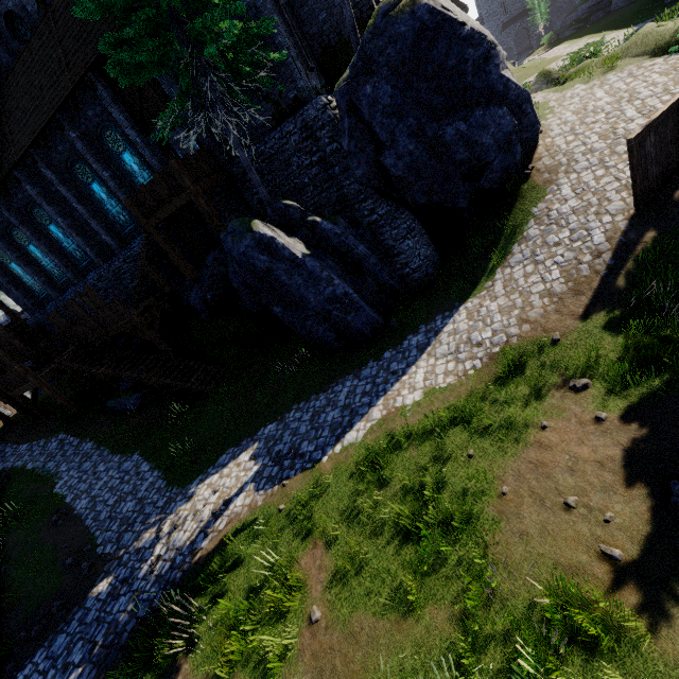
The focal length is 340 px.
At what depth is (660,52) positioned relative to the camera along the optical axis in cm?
1381

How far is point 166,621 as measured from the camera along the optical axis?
8281 millimetres

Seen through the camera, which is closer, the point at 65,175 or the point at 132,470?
the point at 132,470

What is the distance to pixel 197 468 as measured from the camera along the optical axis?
12812 mm

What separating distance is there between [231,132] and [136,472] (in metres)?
13.9

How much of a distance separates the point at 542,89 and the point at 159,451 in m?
28.5

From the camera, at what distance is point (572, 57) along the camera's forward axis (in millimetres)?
19484

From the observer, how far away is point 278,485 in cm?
991

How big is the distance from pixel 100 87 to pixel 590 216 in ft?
63.8

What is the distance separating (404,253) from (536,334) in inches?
268

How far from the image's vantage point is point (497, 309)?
10297 millimetres

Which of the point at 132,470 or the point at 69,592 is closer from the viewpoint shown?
the point at 69,592

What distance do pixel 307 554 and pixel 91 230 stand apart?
21292mm

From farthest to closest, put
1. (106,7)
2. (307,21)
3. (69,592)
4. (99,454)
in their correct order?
(99,454), (307,21), (69,592), (106,7)

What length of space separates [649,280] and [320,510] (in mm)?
9813

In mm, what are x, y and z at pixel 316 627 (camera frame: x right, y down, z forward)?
(-433, 5462, 6438)

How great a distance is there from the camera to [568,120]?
13.6 metres

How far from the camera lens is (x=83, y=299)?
17234 millimetres

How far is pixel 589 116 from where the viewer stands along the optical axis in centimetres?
1306

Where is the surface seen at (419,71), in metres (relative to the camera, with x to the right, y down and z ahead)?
(2.42, -8.08, 10.24)

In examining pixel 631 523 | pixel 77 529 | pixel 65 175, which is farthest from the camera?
pixel 65 175

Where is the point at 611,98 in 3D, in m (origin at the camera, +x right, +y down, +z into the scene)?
(10.54, -9.35, 13.15)

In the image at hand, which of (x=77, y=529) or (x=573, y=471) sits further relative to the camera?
(x=77, y=529)
